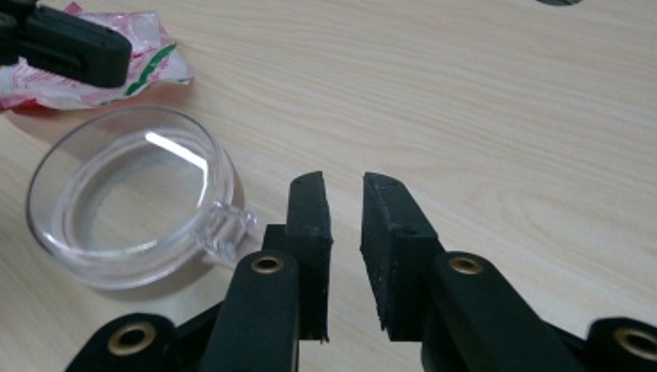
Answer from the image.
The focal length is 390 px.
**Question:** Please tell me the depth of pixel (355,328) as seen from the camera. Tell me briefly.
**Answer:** About 21.3 centimetres from the camera.

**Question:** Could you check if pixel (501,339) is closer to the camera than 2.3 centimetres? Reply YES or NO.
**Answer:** NO

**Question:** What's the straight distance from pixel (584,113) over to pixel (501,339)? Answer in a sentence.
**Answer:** My estimate is 30.0 centimetres.

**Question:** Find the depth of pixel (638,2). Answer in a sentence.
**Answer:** Its depth is about 36.7 centimetres.

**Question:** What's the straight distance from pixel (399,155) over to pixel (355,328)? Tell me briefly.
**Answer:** ~12.6 centimetres

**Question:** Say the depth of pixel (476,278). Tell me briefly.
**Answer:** Around 6.8 centimetres.

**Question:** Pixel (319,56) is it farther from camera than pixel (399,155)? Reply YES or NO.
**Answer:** YES

